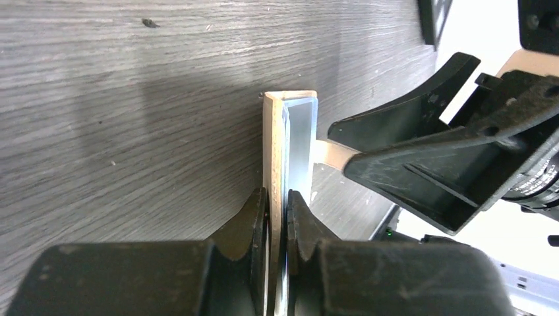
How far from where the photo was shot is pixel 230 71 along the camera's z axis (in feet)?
0.516

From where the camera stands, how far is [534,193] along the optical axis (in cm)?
18.9

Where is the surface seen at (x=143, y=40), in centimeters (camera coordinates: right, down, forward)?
(-5.6, -4.9, 11.6)

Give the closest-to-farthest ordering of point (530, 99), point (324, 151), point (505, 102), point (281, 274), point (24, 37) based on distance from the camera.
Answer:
point (24, 37) → point (281, 274) → point (530, 99) → point (505, 102) → point (324, 151)

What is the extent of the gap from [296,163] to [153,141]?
11.3 centimetres

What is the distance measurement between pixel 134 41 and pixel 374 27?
0.261 metres

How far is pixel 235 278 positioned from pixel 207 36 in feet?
0.409

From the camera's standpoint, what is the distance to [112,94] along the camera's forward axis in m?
0.111

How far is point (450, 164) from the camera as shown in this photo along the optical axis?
0.166 meters

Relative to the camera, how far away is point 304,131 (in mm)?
215

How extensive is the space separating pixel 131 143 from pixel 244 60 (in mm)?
78

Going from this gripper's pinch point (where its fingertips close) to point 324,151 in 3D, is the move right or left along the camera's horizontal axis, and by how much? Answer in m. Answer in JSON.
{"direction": "right", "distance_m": 0.040}

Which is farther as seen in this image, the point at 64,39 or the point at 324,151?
the point at 324,151

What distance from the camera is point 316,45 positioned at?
21.9cm

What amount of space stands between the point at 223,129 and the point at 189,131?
23 mm

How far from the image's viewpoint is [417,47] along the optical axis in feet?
1.500

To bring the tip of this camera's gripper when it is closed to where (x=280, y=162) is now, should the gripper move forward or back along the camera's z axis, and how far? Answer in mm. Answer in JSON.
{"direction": "back", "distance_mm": 28}

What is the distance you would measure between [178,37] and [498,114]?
0.556ft

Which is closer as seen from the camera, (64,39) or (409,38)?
(64,39)

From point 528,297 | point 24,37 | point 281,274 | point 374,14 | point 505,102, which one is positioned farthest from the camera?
point 528,297

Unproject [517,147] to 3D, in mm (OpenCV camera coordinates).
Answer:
(127, -6, 150)

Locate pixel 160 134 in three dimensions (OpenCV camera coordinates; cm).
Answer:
(-5.5, -1.1, 13.2)

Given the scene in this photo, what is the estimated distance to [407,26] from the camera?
38.6 cm

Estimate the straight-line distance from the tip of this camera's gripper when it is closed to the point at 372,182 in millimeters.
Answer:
65

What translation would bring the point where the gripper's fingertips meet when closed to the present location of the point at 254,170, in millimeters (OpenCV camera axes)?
(-14, -11, 46)

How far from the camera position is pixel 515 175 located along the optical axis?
15.1 cm

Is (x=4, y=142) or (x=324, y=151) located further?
(x=324, y=151)
